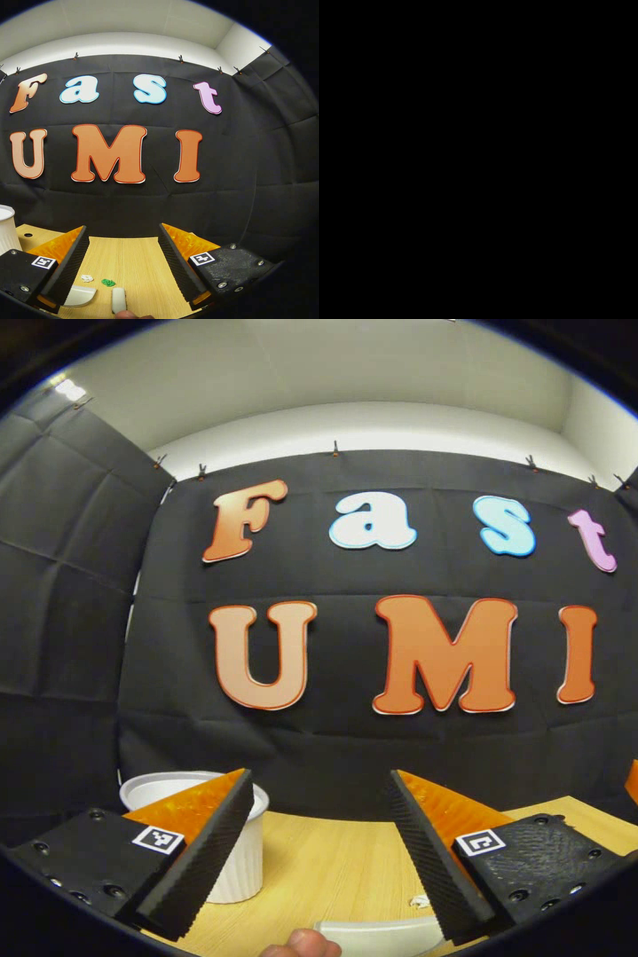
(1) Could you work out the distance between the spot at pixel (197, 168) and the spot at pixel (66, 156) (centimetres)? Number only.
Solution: 57.8
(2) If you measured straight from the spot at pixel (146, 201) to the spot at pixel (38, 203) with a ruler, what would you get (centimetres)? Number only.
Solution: 50.9
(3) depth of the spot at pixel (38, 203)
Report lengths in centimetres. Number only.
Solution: 44.5
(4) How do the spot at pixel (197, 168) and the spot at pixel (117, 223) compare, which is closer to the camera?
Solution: spot at pixel (117, 223)
